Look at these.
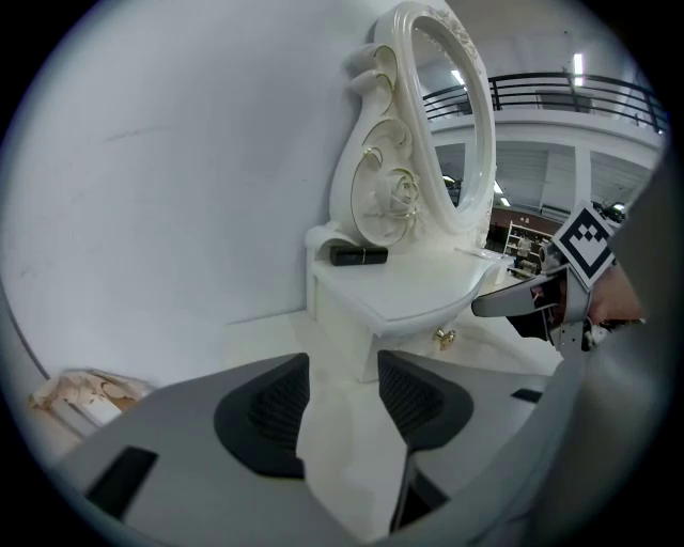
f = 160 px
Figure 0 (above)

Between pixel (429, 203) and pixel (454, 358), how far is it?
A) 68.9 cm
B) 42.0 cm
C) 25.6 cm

C)

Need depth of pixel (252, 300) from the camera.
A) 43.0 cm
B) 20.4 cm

B)

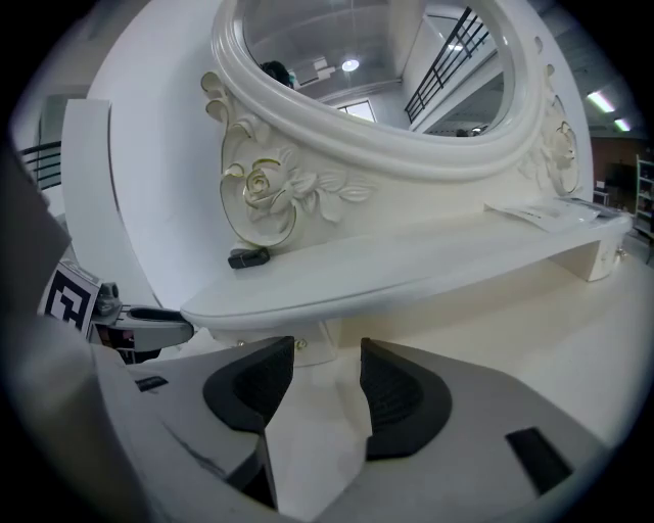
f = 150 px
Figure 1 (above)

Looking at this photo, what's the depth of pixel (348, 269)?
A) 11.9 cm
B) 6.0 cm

A)

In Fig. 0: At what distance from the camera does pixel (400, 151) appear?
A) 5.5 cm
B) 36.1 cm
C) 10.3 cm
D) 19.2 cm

D)

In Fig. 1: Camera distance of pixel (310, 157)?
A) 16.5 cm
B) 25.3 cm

A)

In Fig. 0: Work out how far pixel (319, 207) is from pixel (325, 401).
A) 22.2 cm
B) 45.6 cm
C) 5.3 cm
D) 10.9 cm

A)

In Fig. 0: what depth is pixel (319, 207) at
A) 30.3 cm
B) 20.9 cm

B)

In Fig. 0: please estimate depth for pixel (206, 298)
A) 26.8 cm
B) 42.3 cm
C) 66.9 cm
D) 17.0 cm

D)

